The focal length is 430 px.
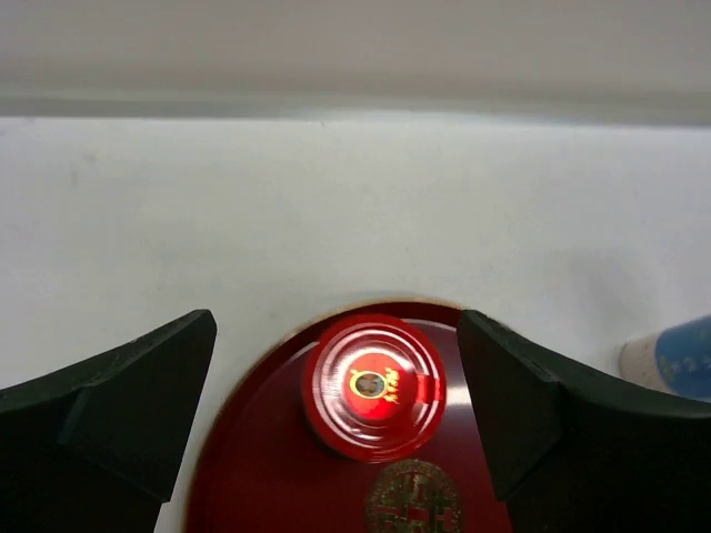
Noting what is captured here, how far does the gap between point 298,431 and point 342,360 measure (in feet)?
0.456

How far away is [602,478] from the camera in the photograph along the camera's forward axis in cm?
6.5

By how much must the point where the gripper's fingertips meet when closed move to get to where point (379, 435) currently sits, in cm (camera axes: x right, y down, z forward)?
(1.9, 5.5, 3.9)

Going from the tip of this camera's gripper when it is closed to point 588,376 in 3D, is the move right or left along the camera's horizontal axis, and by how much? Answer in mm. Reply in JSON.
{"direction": "right", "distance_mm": 53}

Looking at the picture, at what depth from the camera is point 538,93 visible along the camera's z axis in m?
0.451

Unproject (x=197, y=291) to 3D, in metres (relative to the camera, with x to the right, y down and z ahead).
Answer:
(-0.120, 0.015, 0.346)

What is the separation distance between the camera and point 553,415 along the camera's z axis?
0.080 metres

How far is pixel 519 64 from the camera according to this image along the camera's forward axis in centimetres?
41.4

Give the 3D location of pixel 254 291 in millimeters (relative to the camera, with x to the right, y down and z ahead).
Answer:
(-75, 15, 351)

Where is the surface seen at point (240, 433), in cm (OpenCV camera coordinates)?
(-7.6, 11.4, 30.6)

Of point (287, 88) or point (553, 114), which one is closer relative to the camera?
point (287, 88)

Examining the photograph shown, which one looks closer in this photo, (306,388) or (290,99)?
(306,388)

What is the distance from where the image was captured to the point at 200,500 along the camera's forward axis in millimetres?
278

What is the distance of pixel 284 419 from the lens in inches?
12.35

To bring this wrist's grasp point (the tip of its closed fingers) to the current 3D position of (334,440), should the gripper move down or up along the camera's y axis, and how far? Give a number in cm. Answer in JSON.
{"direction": "down", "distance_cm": 5.6}

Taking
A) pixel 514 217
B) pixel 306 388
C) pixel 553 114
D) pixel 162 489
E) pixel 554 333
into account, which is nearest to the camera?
pixel 162 489

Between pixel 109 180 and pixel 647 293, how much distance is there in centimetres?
49.3

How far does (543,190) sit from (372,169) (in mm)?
171

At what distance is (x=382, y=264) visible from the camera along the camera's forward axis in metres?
0.373

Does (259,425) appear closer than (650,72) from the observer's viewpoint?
Yes

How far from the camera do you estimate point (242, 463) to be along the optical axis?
11.78 inches

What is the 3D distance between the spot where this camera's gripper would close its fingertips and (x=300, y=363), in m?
0.190

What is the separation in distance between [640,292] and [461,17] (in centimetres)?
29.2

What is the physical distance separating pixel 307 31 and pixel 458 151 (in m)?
0.180

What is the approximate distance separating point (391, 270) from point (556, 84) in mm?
268

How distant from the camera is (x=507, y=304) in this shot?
373 millimetres

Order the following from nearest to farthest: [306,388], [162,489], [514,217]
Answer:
1. [162,489]
2. [306,388]
3. [514,217]
